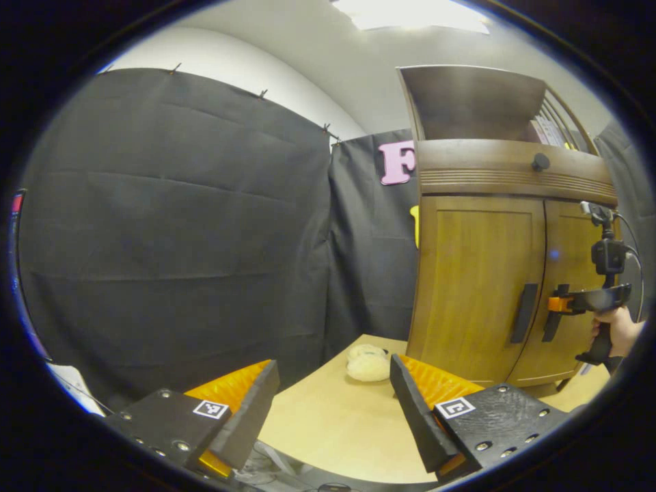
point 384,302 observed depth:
50 in
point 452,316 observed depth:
19 in
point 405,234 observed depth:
49 in
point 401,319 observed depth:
47 in
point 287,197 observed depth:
49 in
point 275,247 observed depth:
46 in
